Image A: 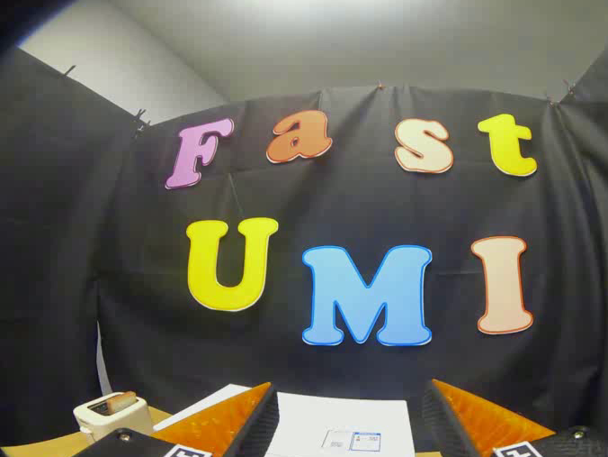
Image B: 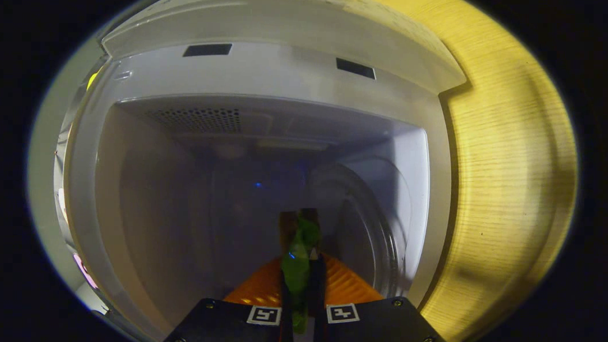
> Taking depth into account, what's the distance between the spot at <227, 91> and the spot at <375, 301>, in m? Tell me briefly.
Straight line: 0.131 m.
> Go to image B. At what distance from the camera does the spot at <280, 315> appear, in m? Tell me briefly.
0.053 m or so.
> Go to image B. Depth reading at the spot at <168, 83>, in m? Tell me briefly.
I'd say 0.067 m.
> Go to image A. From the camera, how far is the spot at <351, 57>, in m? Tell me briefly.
2.048 m.
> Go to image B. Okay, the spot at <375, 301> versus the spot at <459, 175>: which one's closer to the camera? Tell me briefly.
The spot at <375, 301> sits closer.
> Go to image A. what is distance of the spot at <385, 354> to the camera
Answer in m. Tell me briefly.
About 0.646 m.
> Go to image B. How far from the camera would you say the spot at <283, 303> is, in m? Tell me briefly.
0.066 m.
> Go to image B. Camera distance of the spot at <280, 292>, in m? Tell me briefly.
It's 0.077 m away.
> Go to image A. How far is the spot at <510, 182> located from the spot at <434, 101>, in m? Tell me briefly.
About 0.430 m.
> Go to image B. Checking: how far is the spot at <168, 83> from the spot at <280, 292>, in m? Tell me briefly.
Estimated: 0.137 m.
